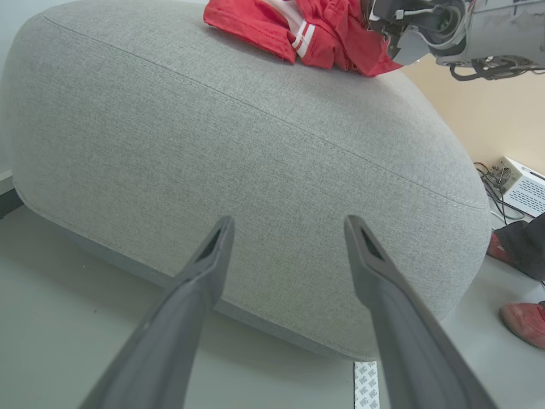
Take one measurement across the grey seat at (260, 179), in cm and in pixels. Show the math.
Actual size: about 49.0 cm
Opposite edges: (1, 94), (483, 253)
Size in pixels = sqrt((483 - 1)^2 + (253 - 94)^2) = 508 px
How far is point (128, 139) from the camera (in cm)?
24.1
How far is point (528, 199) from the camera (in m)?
1.246
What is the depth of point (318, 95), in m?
0.265
